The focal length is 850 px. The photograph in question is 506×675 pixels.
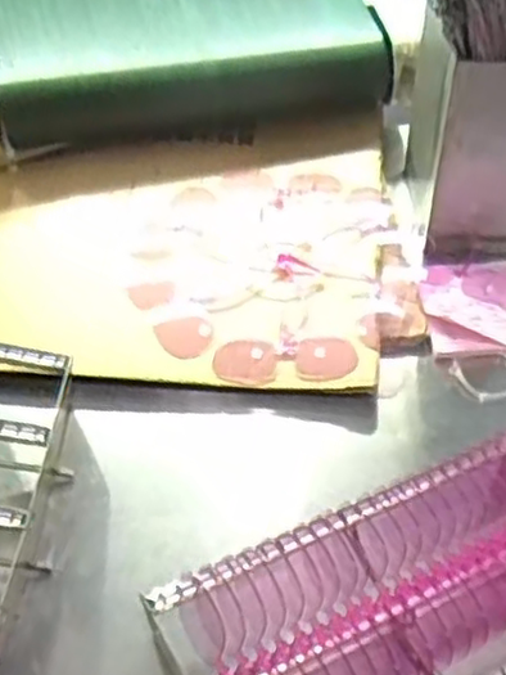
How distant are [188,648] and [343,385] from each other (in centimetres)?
28.6

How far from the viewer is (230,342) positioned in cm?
77.0

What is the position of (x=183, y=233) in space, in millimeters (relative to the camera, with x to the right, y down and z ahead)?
(-65, -96, 876)

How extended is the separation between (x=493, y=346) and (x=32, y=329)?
16.20 inches

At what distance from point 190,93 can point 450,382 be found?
0.41 metres

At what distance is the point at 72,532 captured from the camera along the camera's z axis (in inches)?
25.42

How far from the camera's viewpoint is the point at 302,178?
36.66 inches

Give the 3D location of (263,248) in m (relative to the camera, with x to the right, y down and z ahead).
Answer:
(0.013, -0.080, 0.843)

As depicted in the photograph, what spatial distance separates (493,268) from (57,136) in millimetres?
458

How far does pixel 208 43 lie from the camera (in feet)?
3.12

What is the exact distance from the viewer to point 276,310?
795 mm

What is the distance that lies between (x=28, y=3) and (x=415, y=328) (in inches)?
21.02

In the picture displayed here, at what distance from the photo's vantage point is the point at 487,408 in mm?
724

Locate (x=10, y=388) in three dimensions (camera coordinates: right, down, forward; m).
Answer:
(-0.203, 0.048, 0.755)

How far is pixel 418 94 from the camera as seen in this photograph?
963 millimetres

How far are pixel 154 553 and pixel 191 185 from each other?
43.2 cm

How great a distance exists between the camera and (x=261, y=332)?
0.78 metres

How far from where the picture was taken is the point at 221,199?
91.4 cm
